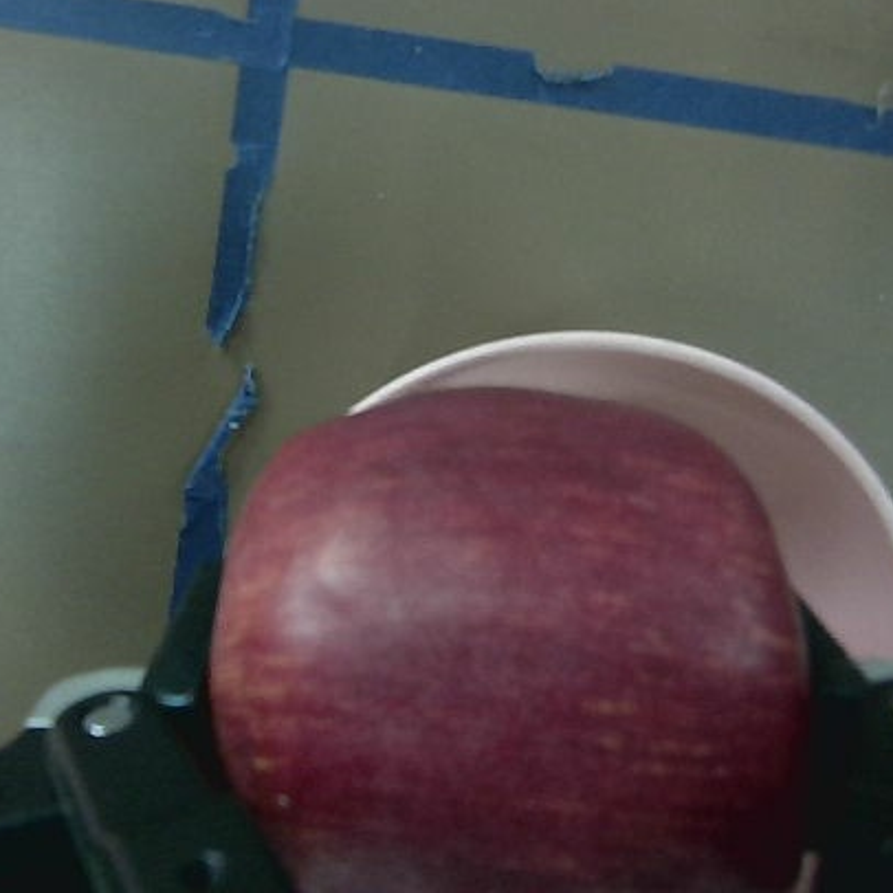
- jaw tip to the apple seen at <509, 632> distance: 46 mm
